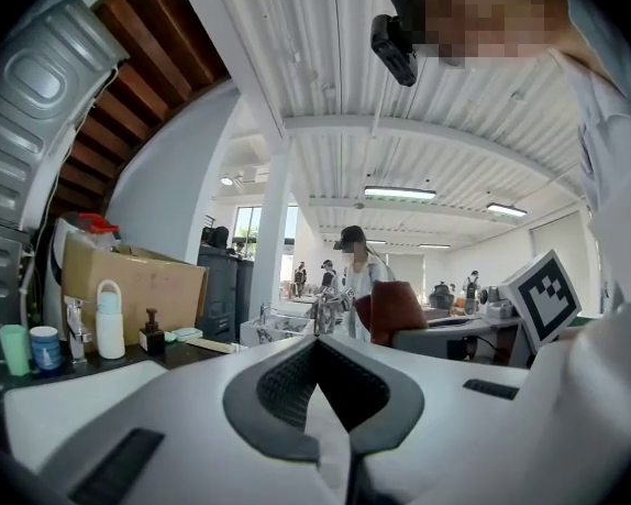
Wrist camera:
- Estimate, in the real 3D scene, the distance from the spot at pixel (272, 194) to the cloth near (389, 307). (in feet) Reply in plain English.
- They're about 6.3 feet apart.
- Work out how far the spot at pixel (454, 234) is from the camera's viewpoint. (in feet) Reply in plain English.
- Around 12.0 feet.
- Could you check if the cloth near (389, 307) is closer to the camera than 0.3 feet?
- No.
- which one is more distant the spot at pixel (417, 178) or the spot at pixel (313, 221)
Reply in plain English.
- Farther: the spot at pixel (313, 221)
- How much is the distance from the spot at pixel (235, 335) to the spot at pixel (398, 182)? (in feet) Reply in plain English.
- About 11.0 feet apart.
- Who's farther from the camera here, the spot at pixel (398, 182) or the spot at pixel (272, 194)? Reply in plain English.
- The spot at pixel (398, 182) lies farther out.
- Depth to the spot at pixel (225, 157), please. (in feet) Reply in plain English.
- Approximately 8.8 feet.
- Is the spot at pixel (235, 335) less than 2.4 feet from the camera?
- No.
